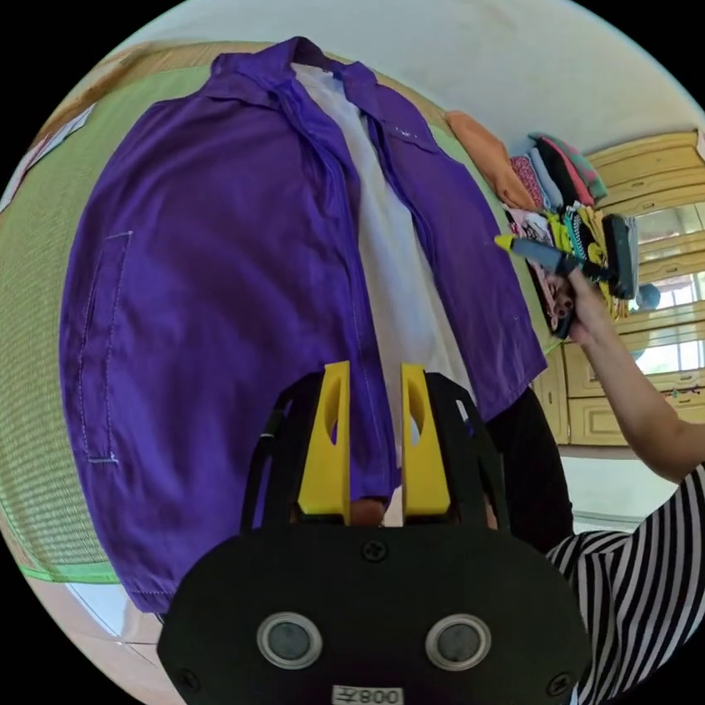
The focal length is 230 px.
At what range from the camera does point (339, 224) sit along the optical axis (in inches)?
10.18

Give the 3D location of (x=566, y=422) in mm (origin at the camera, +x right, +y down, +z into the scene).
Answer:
(1659, 509, 1289)

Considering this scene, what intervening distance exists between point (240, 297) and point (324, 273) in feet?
0.292

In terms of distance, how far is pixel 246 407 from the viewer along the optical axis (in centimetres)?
18.3

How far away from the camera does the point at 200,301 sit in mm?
179

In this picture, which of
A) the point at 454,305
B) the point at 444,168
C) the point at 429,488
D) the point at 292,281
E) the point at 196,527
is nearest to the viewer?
the point at 429,488

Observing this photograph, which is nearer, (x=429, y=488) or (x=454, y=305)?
(x=429, y=488)

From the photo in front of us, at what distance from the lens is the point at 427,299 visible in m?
0.285

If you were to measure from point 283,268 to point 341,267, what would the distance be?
0.206ft

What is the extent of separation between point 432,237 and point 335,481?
14.30 inches

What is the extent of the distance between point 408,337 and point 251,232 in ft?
0.672

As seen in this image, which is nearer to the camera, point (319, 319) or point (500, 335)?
point (319, 319)

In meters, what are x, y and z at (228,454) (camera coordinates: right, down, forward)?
(-0.102, 0.080, 0.166)

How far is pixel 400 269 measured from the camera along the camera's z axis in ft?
0.911

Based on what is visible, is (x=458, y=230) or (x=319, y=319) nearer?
(x=319, y=319)

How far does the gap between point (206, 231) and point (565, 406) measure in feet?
7.022

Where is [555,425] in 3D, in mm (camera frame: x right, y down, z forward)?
(1620, 554, 1372)

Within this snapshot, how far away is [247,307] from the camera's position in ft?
0.653

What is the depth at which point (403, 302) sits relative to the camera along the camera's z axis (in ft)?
0.895

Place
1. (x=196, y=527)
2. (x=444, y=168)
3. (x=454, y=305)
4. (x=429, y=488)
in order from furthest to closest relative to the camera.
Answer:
(x=444, y=168)
(x=454, y=305)
(x=196, y=527)
(x=429, y=488)

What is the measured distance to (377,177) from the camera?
29.6 centimetres

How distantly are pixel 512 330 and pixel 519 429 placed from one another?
208 mm

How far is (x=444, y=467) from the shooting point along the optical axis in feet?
0.224
